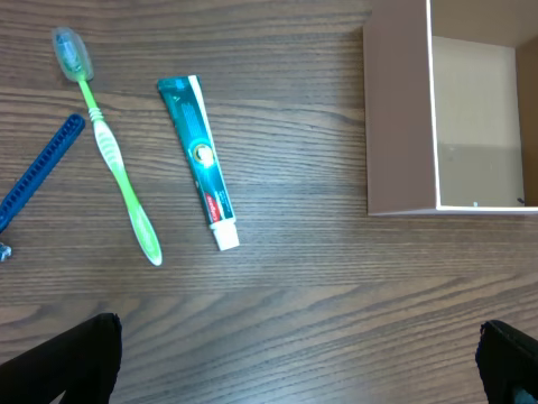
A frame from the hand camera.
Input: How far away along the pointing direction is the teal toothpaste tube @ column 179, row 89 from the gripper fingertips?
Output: Approx. 232 millimetres.
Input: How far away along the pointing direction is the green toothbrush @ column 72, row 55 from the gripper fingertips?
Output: Approx. 210 millimetres.
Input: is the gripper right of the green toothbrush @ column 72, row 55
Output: Yes
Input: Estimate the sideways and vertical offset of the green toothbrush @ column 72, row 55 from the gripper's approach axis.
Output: Left 166 millimetres and up 53 millimetres.
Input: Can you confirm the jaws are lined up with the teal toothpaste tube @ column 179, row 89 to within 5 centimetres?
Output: No
